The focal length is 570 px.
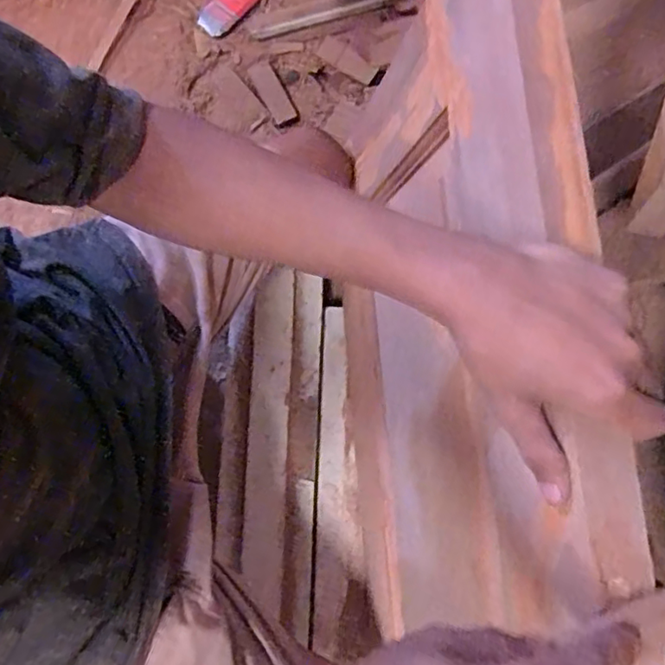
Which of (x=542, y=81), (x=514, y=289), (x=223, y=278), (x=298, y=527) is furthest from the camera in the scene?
(x=298, y=527)

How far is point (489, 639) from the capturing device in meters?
0.260

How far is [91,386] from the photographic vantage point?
0.497m

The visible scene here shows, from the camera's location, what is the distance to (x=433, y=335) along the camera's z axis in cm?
48.3

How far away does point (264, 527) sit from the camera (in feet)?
2.430

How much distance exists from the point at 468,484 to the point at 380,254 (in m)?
0.240

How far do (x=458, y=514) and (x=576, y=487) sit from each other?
0.188m

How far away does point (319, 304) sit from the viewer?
78.9 centimetres

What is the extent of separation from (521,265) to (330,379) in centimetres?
50.4

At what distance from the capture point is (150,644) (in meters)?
0.493

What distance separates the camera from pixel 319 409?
0.782m

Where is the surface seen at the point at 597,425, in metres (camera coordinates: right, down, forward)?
(0.129, 0.045, 0.293)

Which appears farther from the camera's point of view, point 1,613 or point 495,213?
point 1,613

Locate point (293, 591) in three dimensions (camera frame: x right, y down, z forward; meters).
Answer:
(-0.048, 0.312, 0.719)

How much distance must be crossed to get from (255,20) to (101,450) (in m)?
0.730

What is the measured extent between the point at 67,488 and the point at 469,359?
0.339m

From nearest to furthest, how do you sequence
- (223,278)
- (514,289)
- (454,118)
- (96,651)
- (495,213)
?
(514,289)
(495,213)
(454,118)
(96,651)
(223,278)

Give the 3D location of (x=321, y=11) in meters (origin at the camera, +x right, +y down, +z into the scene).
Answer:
(-0.018, -0.515, 0.888)

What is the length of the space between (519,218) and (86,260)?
0.395 meters

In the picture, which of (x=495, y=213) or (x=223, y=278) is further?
(x=223, y=278)

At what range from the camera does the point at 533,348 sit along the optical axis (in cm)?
29.3

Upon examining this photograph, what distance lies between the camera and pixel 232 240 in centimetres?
32.4

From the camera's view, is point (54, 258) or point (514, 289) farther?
point (54, 258)
